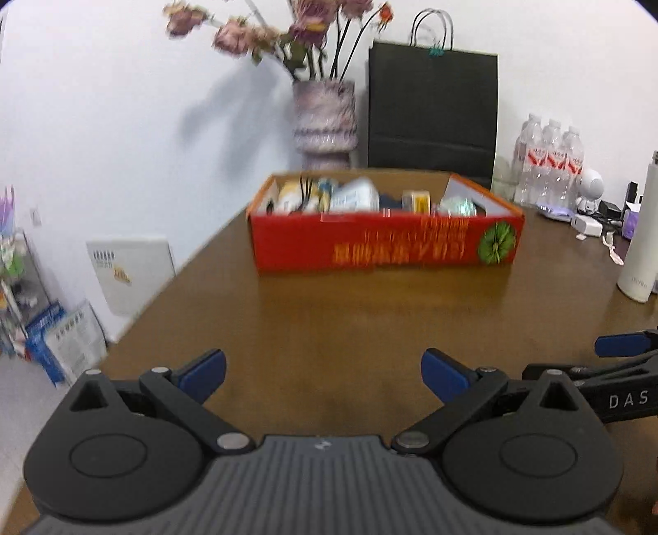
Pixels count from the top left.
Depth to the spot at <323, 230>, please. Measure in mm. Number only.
311
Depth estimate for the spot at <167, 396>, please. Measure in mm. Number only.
74
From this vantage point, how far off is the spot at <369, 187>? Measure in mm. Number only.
390
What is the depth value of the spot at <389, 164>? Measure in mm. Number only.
556
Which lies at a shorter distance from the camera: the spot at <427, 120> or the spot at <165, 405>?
spot at <165, 405>
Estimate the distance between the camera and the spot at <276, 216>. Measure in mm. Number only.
300
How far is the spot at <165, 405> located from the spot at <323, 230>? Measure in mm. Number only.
257
